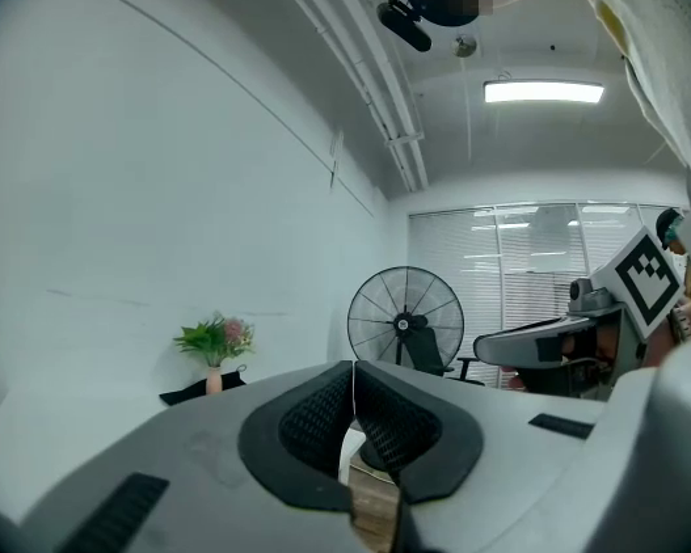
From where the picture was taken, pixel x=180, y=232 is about 57.0 cm away.
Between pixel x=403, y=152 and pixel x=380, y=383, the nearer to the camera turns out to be pixel x=380, y=383.
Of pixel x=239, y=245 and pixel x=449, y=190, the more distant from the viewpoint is pixel x=449, y=190.
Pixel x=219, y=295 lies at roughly 71.6 cm from the camera.
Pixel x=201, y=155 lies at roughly 59.5 cm from the camera.
